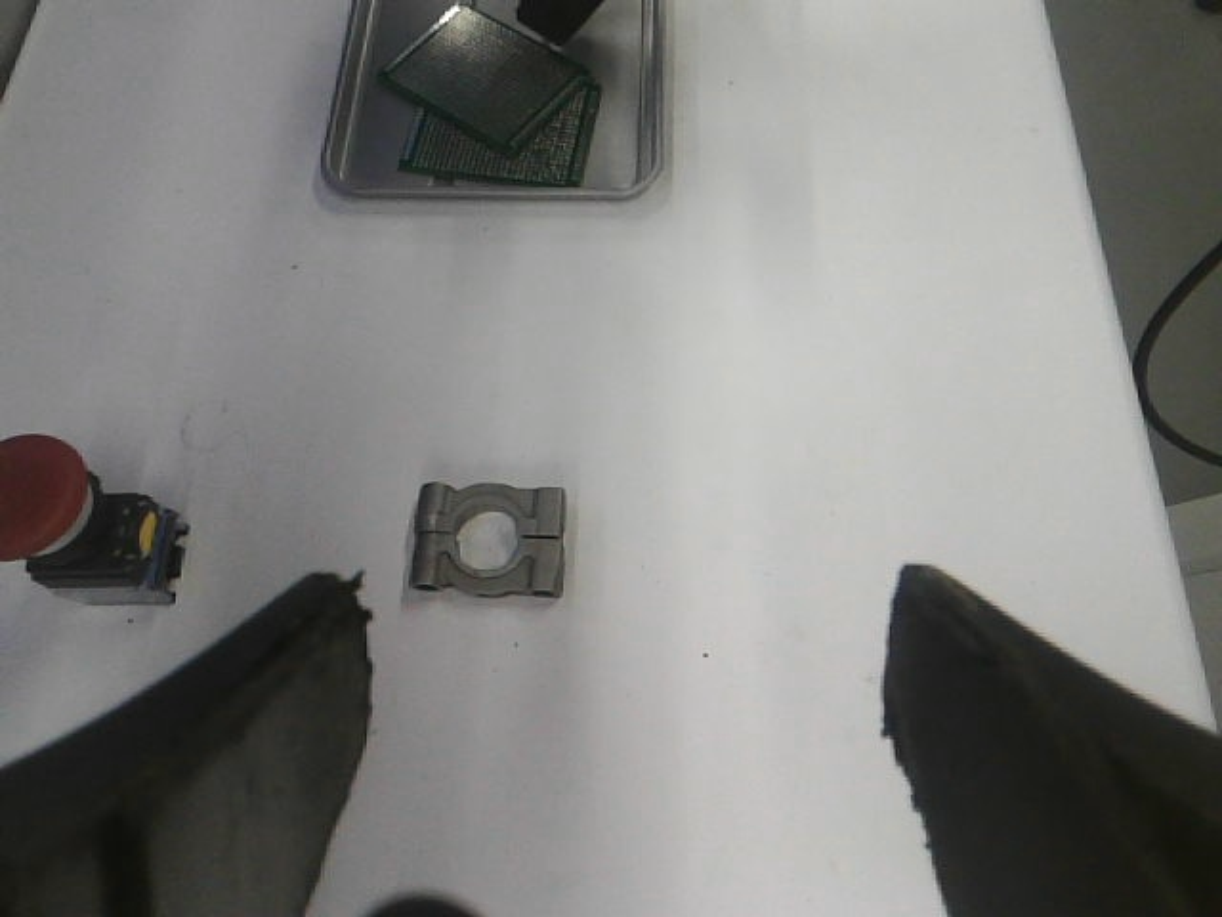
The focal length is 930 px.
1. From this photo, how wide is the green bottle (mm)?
Not in this picture.
2. Locate the grey metal clamp block with one point.
x=491, y=541
3. Locate a red mushroom-head push button with one point.
x=77, y=526
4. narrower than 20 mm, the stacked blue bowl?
Not in frame.
